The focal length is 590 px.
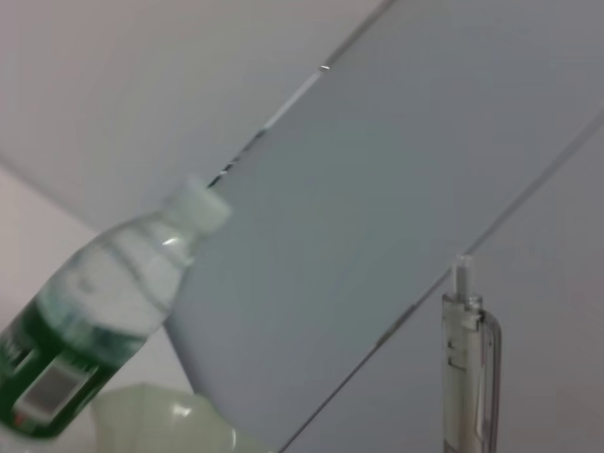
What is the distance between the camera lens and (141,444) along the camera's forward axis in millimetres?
367

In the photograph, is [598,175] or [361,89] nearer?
[598,175]

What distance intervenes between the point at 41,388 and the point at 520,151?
424 millimetres

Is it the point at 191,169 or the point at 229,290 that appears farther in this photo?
the point at 191,169

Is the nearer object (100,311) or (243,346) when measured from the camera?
(100,311)

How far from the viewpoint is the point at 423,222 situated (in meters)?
0.55

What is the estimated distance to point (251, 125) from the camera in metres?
0.81

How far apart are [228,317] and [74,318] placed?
0.36m

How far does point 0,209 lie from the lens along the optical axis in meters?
0.59

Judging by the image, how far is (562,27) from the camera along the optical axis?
58.1 cm

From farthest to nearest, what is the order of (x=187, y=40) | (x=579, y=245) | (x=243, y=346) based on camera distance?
(x=187, y=40) → (x=243, y=346) → (x=579, y=245)

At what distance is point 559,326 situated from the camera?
1.394 feet

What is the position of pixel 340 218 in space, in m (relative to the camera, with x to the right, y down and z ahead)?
(0.041, -0.008, 0.627)

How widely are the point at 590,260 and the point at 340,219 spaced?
25.6cm

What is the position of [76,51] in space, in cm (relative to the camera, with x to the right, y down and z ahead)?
(-25.4, -19.7, 68.1)

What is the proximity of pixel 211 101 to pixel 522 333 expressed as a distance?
49.5cm

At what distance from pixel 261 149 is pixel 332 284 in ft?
0.93

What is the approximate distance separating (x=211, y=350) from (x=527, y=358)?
13.12 inches

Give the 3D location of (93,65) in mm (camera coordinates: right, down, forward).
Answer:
(-239, -186, 694)

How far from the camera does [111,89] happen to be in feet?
2.35

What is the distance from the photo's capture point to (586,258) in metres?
0.44

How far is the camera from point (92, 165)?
74.5 centimetres

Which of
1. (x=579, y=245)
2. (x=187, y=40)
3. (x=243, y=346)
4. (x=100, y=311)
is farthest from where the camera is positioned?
(x=187, y=40)
